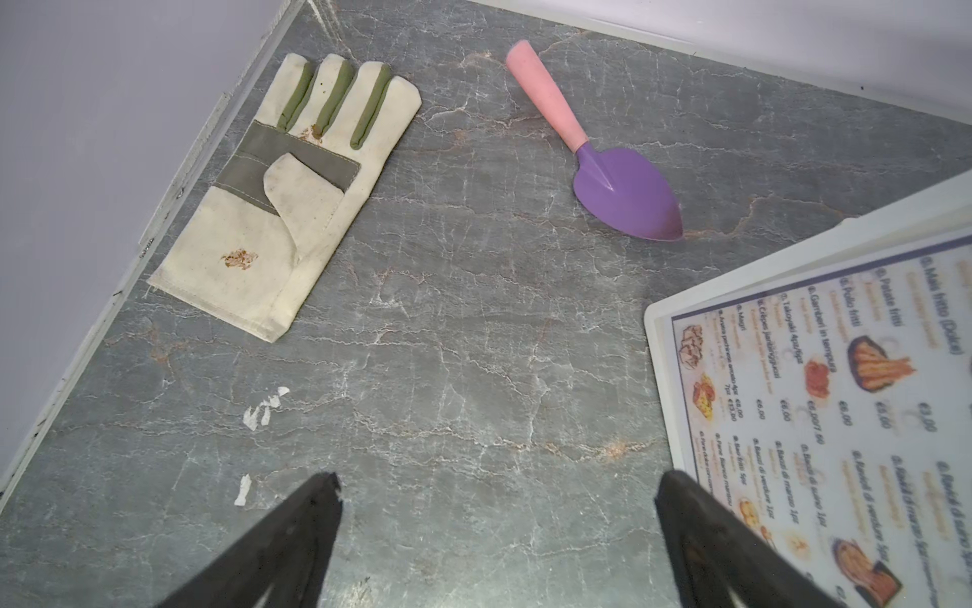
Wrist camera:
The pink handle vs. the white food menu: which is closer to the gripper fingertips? white food menu
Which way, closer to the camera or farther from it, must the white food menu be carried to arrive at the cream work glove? farther
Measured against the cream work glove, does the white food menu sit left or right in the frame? right
